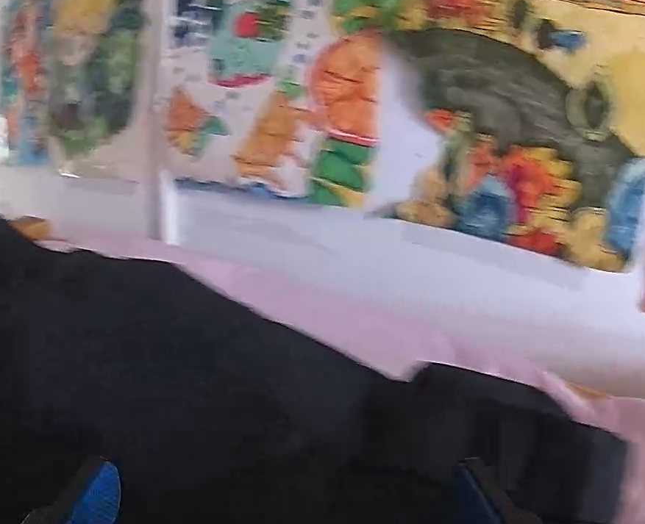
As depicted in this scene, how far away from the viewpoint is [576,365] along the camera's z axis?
0.38 meters

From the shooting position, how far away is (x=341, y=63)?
40.7 centimetres

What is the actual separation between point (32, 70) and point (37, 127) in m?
0.11

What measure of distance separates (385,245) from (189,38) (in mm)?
331

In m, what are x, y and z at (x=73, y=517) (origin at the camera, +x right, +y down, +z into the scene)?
(-0.053, 0.053, 0.074)

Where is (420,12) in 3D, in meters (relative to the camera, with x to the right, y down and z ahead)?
(0.091, -0.227, 0.354)

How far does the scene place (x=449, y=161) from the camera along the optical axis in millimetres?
392

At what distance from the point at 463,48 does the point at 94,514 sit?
1.324ft

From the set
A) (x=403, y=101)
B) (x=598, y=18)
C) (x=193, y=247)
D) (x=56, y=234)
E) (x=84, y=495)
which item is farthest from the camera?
(x=56, y=234)

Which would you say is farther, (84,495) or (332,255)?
(332,255)

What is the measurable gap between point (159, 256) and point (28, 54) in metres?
0.54

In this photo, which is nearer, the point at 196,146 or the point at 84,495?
the point at 84,495

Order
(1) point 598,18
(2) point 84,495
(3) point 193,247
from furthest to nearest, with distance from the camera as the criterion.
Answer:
1. (3) point 193,247
2. (1) point 598,18
3. (2) point 84,495

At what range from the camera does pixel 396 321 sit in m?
0.39

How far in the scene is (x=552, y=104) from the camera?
0.33 m

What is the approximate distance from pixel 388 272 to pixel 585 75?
0.889ft

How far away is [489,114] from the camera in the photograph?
35.9cm

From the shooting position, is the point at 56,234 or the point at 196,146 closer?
the point at 196,146

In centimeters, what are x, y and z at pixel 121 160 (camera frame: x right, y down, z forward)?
(-27.3, -15.1, 57.4)

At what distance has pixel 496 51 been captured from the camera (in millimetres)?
335

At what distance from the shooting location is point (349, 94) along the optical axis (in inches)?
16.21

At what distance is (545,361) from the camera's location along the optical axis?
394 mm

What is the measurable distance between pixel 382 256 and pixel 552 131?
0.21 meters
